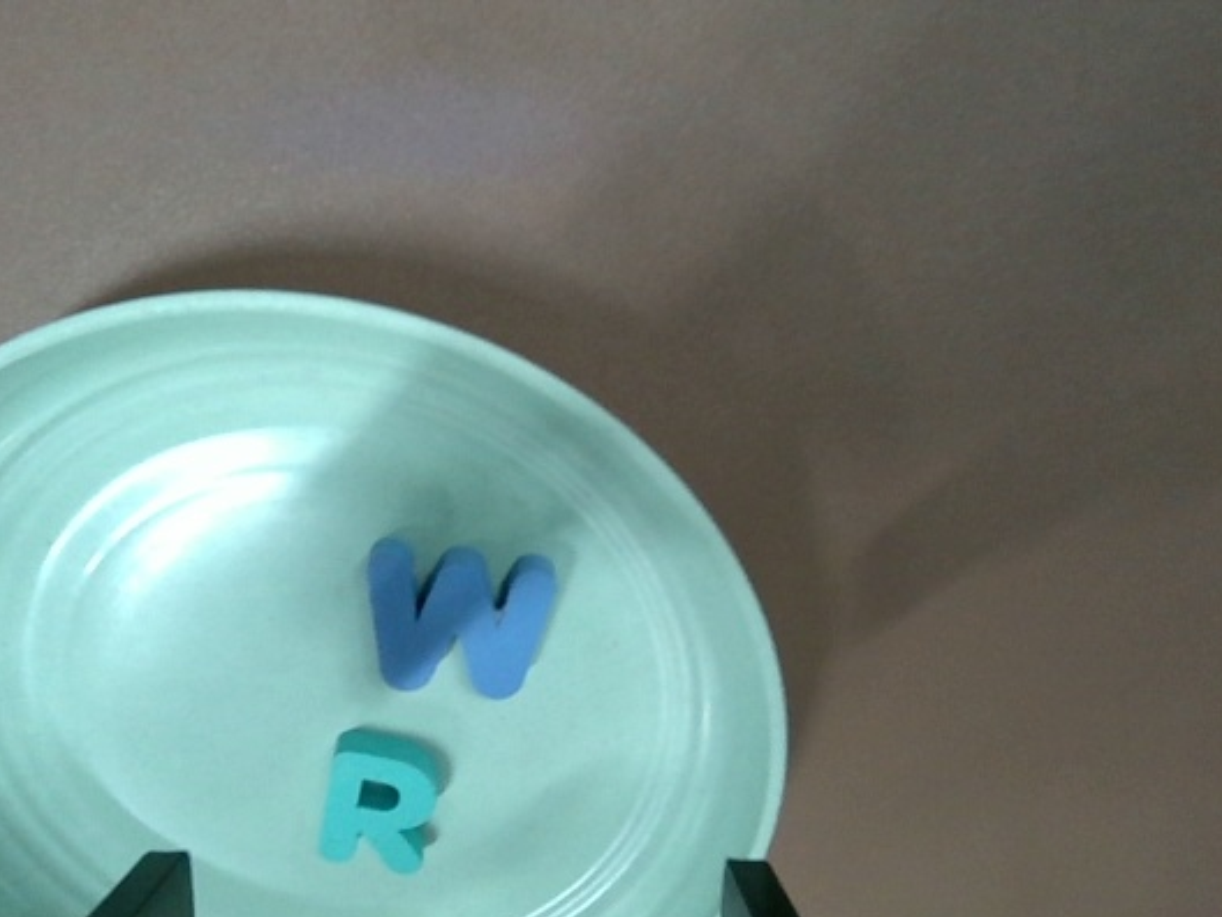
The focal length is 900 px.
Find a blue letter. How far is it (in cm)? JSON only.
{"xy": [501, 635], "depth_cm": 18.8}
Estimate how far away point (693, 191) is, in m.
0.160
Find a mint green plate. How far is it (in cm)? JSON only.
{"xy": [89, 649], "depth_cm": 20.0}
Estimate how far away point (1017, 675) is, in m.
0.202
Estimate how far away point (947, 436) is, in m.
0.179
